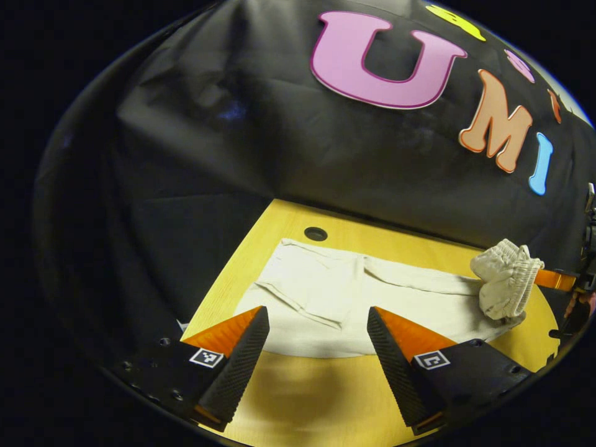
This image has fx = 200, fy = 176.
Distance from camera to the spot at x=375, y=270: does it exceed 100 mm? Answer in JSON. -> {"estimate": true}
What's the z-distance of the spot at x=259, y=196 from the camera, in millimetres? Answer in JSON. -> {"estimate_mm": 532}
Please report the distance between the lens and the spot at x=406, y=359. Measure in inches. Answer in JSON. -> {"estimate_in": 2.5}
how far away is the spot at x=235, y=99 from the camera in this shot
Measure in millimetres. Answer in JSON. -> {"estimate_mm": 346}
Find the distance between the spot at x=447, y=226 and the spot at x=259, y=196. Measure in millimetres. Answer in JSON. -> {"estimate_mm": 552}
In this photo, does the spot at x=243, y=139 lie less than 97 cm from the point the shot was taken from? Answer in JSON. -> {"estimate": true}
